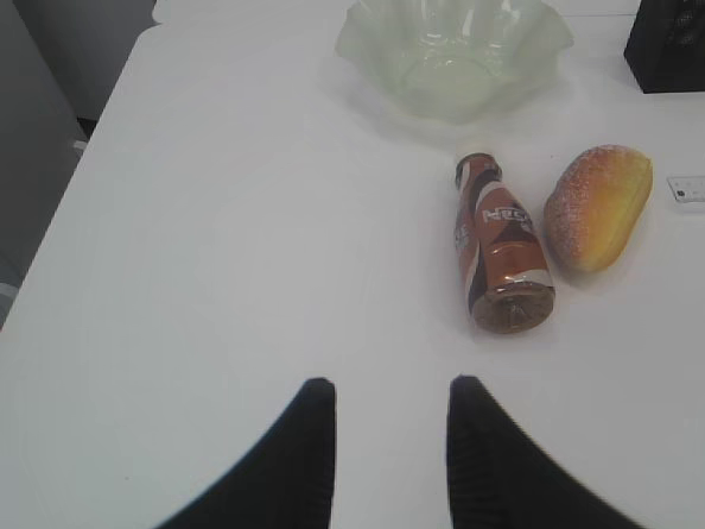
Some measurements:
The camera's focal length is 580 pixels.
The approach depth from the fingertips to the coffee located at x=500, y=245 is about 0.267 m.
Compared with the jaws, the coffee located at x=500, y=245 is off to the right.
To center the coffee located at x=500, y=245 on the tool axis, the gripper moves 0.075 m right and 0.051 m down.
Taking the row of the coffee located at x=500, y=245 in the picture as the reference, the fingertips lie below it.
